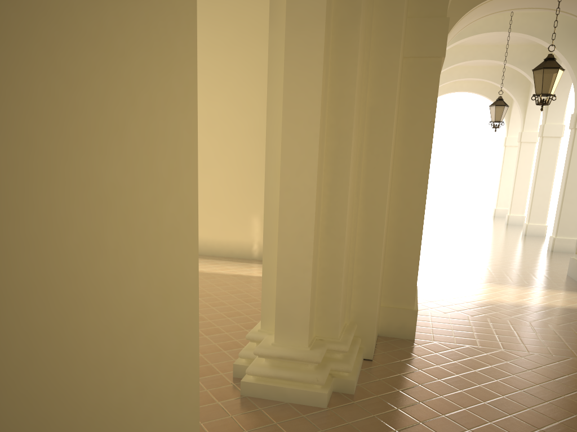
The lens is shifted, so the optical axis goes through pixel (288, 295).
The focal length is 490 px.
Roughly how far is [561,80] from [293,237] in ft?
54.8

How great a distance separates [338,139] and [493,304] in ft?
17.7

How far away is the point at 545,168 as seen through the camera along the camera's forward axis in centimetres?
1792

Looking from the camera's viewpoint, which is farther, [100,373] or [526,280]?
[526,280]

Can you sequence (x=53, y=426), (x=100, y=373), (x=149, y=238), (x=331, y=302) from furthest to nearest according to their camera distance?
(x=331, y=302), (x=149, y=238), (x=100, y=373), (x=53, y=426)

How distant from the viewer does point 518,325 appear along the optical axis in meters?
7.57

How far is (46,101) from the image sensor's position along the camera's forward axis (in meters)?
0.35

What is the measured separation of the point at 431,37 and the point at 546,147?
46.9 ft

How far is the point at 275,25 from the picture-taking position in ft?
15.1

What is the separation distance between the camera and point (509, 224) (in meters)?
22.2

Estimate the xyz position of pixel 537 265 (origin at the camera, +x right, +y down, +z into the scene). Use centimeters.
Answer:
(634, -74, 1258)

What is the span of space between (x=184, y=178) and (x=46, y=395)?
294 millimetres

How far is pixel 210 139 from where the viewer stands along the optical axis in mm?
11416

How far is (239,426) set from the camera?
437 centimetres

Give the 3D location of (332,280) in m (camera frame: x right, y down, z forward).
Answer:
(0.45, -0.15, 5.07)

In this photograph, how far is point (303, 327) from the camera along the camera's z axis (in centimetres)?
490

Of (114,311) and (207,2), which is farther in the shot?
(207,2)

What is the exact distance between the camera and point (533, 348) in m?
6.62

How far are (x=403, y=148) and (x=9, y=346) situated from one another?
642 centimetres

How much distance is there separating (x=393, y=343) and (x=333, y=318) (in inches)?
69.1

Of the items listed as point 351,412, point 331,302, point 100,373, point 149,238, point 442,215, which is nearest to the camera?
point 100,373

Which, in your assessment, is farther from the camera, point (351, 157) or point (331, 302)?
point (331, 302)

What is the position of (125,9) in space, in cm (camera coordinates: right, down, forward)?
(-14, -25, 43)
